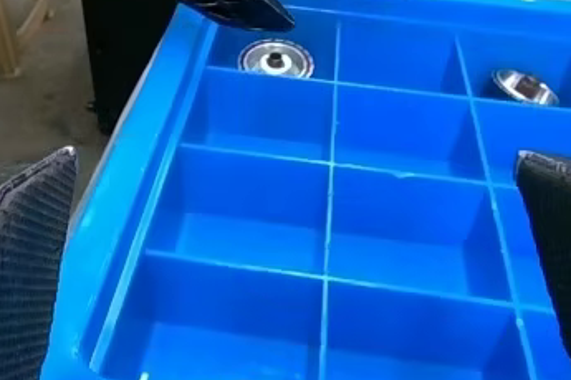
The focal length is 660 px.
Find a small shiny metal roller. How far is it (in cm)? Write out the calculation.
Location: (520, 86)
Edges: (492, 77), (558, 99)
Apparent span = sqrt((558 - 492)**2 + (99 - 77)**2) = 70 px
Physical span ~ 2.9 cm
Depth = focal length * physical span / apparent span = 660 * 2.9 / 70 = 27.3 cm
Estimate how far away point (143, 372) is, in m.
0.199
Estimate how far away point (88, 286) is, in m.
0.174
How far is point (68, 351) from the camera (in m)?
0.160
